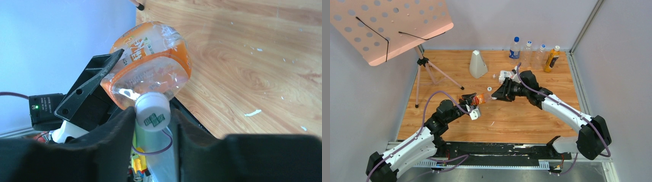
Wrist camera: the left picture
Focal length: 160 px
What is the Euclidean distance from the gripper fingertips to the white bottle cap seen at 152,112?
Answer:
It measures 17 millimetres.
